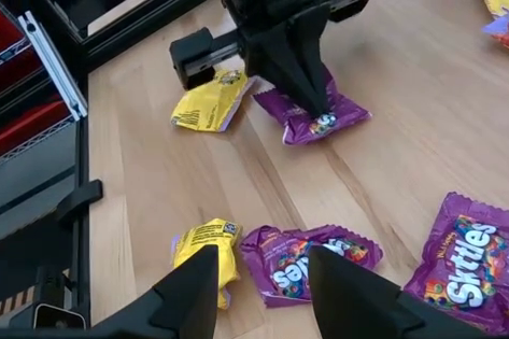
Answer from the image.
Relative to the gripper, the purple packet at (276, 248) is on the right.
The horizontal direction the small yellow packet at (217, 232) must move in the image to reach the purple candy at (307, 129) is right.
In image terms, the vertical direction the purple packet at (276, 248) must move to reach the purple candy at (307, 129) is up.
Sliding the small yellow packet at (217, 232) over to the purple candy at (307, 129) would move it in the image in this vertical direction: up.
